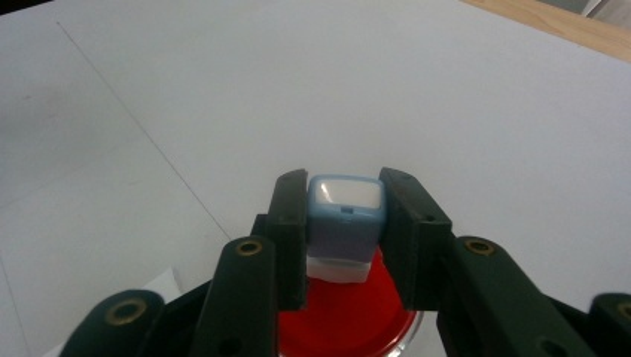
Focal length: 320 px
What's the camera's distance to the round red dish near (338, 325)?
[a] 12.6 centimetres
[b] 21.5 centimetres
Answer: a
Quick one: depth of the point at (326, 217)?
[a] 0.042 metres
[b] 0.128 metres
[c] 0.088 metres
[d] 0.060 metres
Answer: c
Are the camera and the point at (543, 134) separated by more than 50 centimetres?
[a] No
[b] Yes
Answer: a
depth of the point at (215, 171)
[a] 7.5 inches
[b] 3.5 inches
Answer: a
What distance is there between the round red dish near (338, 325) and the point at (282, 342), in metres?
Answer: 0.023 metres
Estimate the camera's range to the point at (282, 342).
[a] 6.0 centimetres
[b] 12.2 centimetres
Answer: b
